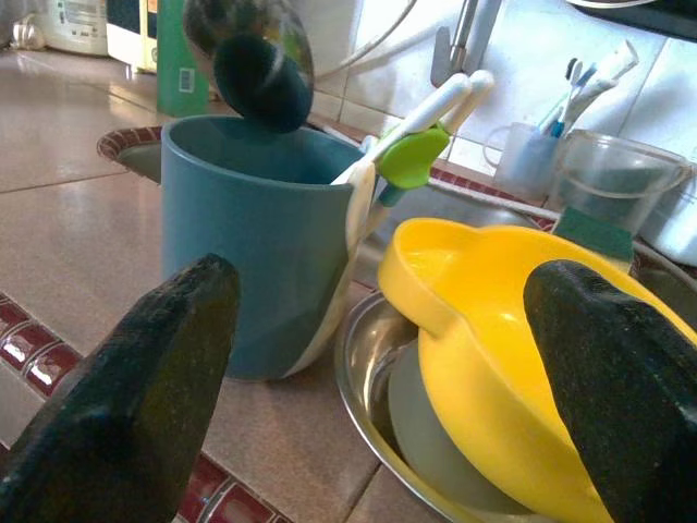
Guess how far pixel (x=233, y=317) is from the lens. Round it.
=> Approx. 10 cm
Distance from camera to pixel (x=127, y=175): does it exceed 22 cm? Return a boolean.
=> True
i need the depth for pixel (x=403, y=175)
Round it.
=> Approx. 16 cm
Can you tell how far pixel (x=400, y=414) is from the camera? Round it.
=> Approx. 16 cm
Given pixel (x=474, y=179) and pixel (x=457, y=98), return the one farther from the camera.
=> Pixel (x=474, y=179)
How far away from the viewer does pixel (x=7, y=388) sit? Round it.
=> Approx. 18 cm
